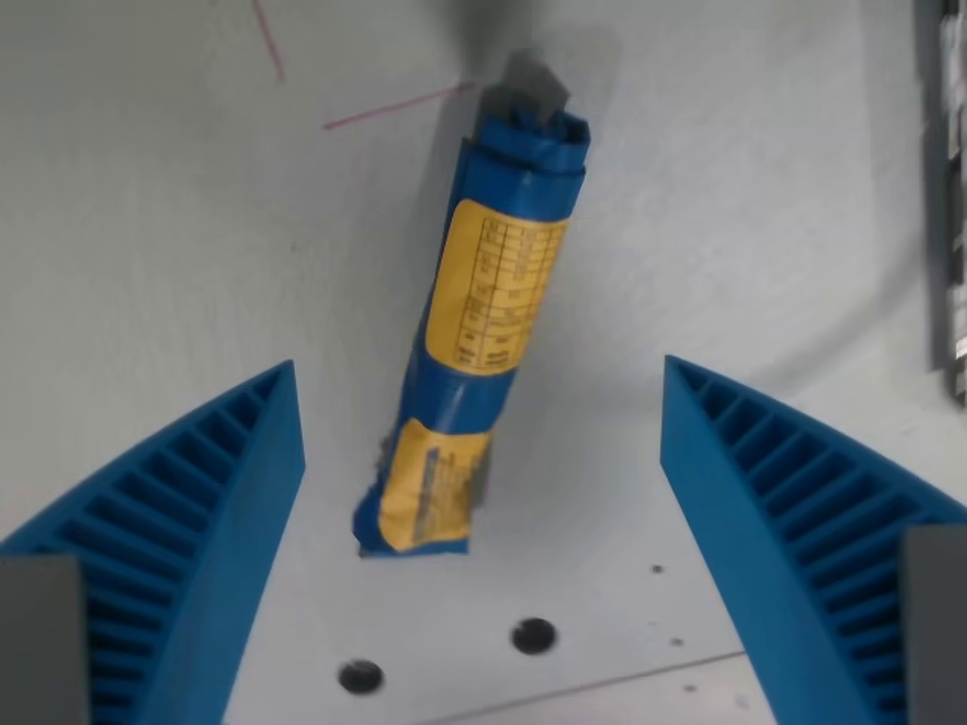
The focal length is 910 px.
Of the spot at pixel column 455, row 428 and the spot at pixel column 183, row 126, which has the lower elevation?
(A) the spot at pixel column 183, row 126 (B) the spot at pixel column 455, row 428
(A) the spot at pixel column 183, row 126
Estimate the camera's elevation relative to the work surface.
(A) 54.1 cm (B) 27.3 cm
(B) 27.3 cm
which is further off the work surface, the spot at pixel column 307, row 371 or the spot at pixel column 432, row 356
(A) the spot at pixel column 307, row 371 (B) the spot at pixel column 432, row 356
(B) the spot at pixel column 432, row 356
